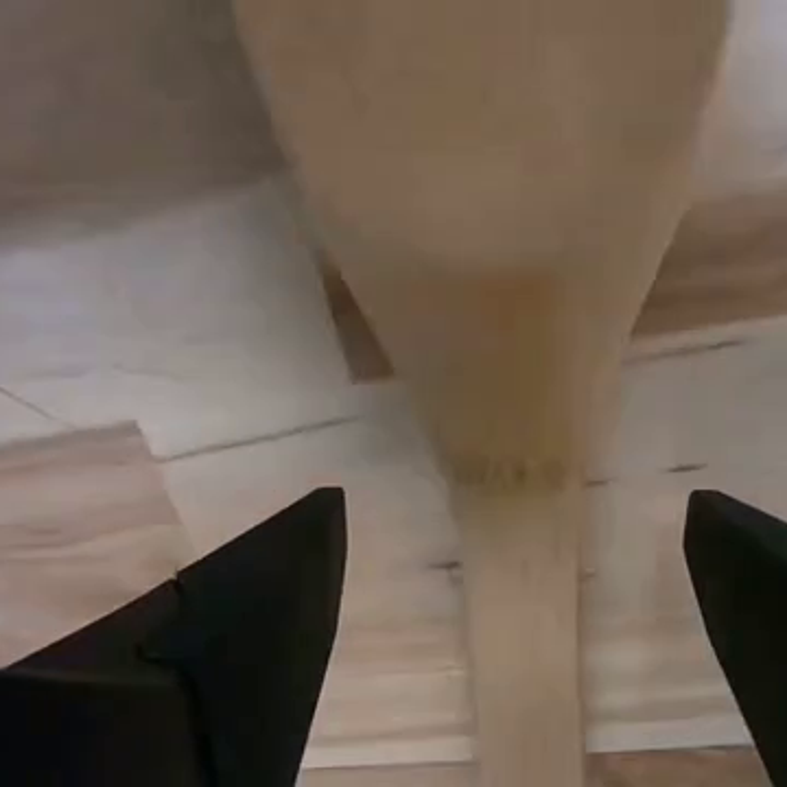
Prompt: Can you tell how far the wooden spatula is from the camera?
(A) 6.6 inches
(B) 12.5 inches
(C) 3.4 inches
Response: (C) 3.4 inches

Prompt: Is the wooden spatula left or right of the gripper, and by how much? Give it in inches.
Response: left 0.2 inches

